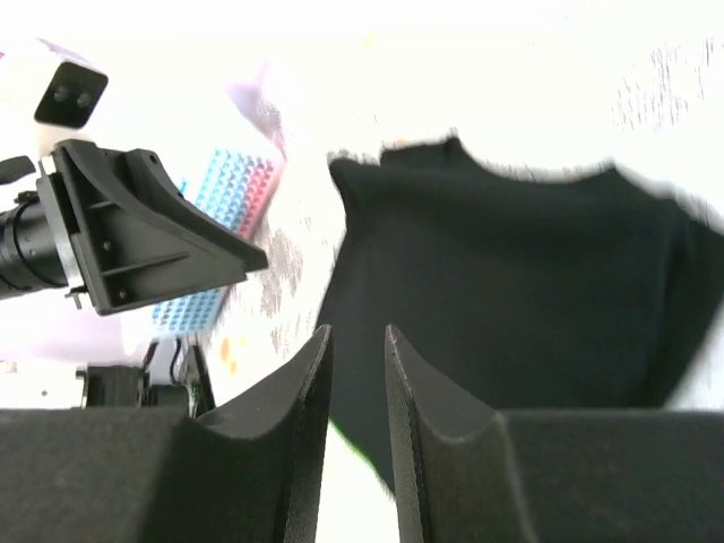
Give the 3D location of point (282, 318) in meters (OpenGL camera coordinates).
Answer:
(-0.085, -0.045, -0.473)

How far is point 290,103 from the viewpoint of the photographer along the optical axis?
57.1cm

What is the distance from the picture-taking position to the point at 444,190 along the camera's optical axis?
299mm

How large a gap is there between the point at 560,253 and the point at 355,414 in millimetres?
191

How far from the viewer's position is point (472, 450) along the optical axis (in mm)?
43

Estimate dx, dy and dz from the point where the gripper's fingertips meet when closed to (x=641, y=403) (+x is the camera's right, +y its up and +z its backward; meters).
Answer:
(0.125, -0.037, -0.045)

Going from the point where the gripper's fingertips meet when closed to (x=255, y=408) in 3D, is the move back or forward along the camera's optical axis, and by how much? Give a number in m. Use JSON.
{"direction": "back", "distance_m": 0.070}

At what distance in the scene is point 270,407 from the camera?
0.263ft

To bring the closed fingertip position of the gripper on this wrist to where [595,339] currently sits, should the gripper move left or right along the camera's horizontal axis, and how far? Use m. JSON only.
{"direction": "right", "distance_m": 0.113}

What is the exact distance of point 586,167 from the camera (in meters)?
0.239

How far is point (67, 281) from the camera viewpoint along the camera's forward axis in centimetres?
27.8

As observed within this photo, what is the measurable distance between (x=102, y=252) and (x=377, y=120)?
0.259m

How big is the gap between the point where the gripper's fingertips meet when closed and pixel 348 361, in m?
0.211

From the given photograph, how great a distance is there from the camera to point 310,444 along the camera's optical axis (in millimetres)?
93

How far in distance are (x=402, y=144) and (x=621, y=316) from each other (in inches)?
8.95

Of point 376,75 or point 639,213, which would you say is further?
point 376,75

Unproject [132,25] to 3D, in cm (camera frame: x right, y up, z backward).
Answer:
(-30.4, 33.3, -58.2)

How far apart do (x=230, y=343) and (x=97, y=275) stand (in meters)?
0.334

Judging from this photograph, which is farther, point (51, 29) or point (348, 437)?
point (51, 29)

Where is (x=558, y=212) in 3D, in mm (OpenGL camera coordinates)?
(104, 34, -235)

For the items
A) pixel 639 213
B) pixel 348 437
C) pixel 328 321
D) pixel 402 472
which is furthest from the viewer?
pixel 328 321

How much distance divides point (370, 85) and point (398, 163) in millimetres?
115

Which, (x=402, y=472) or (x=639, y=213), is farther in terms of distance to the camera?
(x=639, y=213)

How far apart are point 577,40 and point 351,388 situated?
0.278 meters

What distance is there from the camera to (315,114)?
50.8cm

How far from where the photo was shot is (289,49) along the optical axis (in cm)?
61.3

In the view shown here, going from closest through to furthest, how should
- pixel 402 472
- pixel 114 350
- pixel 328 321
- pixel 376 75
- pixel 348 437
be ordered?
1. pixel 402 472
2. pixel 348 437
3. pixel 328 321
4. pixel 376 75
5. pixel 114 350
